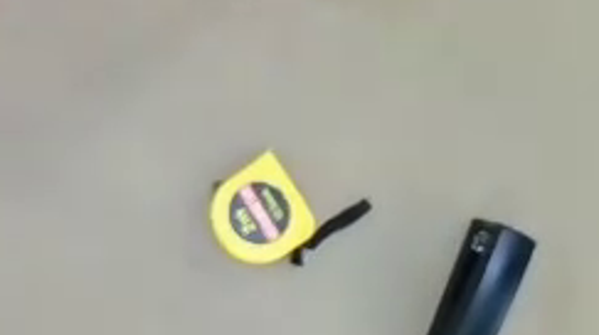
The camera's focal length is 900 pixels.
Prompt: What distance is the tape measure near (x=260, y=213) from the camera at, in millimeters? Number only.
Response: 549

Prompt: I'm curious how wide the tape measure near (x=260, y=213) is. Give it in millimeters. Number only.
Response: 60

